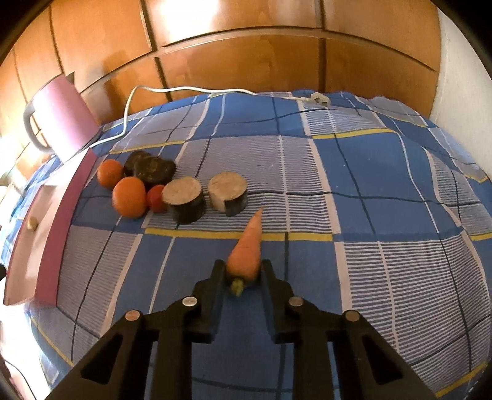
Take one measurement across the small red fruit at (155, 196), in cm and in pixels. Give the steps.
Physical span ≈ 2.5 cm
Edge pixels: (154, 185), (158, 213)
Apparent span = √((158 - 154)² + (213 - 185)²) = 28 px
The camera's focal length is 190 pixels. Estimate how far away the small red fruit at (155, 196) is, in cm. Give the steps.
Depth = focal length · physical span / apparent span = 190 · 2.5 / 28 = 17.0 cm
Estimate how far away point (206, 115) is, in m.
0.298
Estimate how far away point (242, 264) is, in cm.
11.0
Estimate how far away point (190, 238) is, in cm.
14.9
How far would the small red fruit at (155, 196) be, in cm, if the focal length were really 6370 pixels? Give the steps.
Depth = focal length · physical span / apparent span = 6370 · 2.5 / 28 = 568.8 cm
